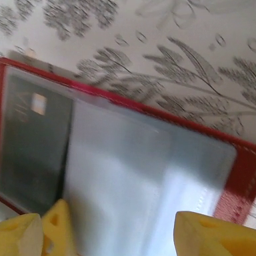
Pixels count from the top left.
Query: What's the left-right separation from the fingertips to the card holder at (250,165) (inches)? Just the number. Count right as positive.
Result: +2.3
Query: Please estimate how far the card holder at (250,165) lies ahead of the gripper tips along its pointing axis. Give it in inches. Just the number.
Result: 0.7
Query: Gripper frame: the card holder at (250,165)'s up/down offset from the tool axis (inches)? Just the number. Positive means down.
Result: -0.5
